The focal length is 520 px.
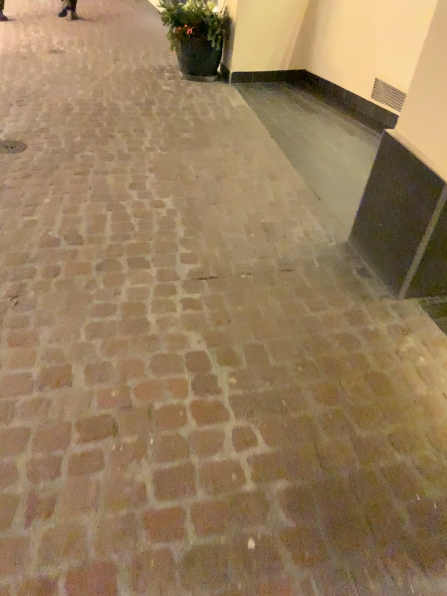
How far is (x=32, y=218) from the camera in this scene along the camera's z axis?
2.41 meters

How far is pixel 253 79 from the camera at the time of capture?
4.69 meters

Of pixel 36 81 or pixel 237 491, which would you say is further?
pixel 36 81

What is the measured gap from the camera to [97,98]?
396 cm

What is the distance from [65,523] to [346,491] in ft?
2.29

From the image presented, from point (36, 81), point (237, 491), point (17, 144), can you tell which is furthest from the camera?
point (36, 81)

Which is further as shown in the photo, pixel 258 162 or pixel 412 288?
pixel 258 162

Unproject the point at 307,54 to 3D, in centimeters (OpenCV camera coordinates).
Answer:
(74, -215, 456)

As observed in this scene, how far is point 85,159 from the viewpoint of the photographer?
118 inches

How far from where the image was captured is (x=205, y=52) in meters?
4.50

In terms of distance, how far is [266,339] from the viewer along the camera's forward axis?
1.80 meters

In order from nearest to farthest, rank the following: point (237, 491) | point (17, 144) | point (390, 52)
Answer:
1. point (237, 491)
2. point (17, 144)
3. point (390, 52)

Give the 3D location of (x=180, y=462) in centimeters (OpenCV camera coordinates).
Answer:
(-11, 43, 139)

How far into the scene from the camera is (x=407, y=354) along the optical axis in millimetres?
1798

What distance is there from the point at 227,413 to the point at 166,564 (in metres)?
0.47

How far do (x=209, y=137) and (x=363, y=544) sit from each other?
2.79 m

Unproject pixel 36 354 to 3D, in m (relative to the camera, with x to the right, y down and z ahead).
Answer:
(-0.59, 0.18, 1.66)

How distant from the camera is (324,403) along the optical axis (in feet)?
5.23

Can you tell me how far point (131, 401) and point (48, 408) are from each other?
9.2 inches

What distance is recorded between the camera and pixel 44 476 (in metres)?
1.32

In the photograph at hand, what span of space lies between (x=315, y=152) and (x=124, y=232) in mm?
1556

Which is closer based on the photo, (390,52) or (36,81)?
(390,52)

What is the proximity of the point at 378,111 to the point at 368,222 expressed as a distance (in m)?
2.06
